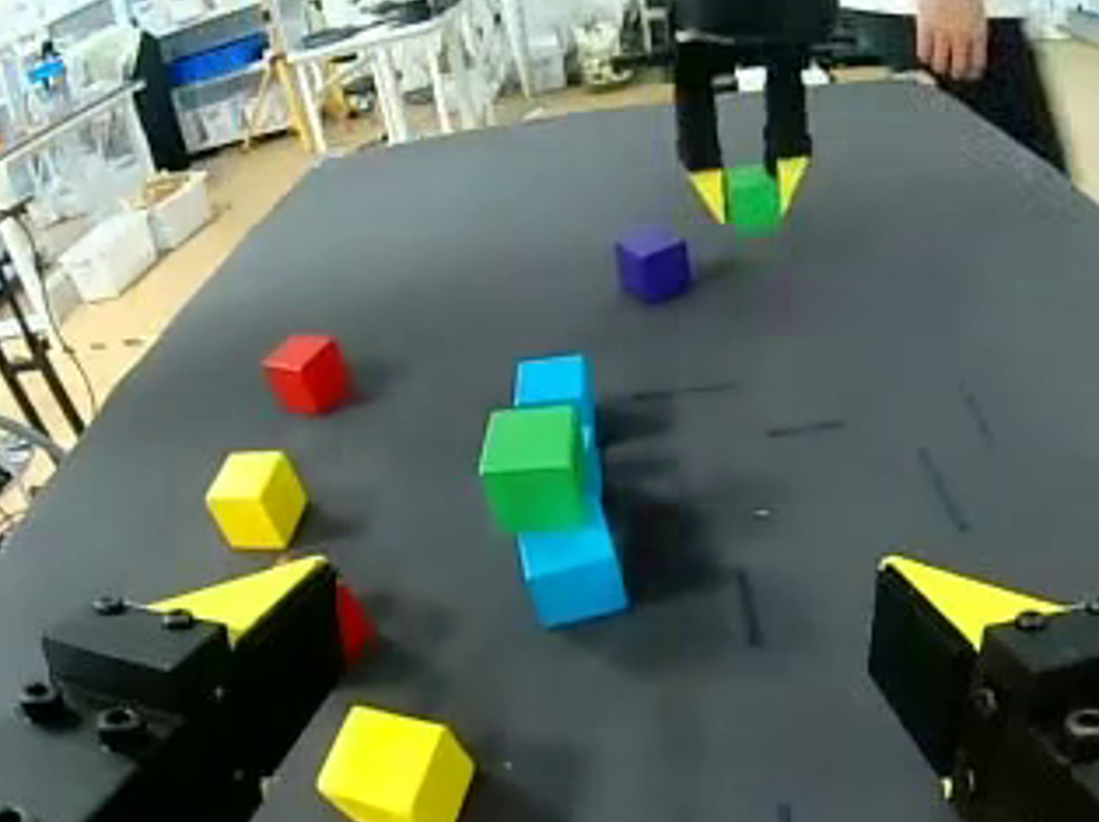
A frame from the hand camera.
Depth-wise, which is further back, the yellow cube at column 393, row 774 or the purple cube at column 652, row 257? the purple cube
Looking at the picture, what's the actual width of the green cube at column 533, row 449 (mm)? approx. 32 mm
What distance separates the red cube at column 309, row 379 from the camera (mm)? approx. 350 mm
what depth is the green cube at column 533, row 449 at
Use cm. approx. 22.8 cm
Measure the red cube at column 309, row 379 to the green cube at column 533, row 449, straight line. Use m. approx. 0.180 m
